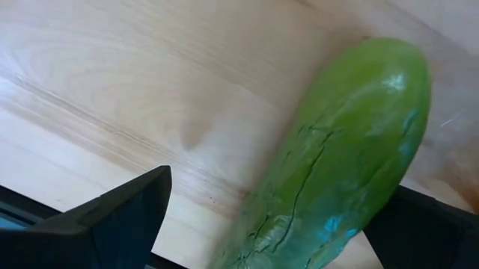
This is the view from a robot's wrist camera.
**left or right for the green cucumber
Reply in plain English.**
The answer is right.

